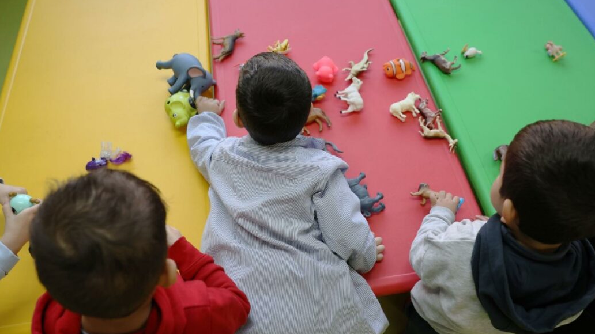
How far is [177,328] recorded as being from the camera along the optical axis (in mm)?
696

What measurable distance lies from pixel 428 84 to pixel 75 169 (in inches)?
41.9

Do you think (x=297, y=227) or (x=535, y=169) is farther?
(x=297, y=227)

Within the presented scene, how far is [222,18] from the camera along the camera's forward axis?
153 cm

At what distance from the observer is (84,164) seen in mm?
1185

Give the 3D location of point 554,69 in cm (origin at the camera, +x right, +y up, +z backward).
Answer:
(84, 32, -144)

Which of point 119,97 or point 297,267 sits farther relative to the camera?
point 119,97

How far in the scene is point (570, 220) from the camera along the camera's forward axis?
2.35ft

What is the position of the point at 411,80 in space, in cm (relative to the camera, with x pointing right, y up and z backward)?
(36, 27, -139)

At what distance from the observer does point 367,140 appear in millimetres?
1252

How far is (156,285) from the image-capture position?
0.62 m

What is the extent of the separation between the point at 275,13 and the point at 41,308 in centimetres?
118

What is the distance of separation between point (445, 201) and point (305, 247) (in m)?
0.41

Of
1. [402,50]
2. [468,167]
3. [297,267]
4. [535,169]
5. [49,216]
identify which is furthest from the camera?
[402,50]

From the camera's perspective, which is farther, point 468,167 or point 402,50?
point 402,50

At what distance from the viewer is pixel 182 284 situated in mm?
790

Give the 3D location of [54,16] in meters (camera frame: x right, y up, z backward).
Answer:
(-0.83, 0.52, -1.53)

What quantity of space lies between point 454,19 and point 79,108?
1274 mm

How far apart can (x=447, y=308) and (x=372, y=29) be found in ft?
3.22

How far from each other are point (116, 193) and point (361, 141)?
0.80 m

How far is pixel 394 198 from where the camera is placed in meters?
1.15

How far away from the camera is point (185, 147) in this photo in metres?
1.22

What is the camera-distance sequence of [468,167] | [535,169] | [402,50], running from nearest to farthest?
[535,169], [468,167], [402,50]
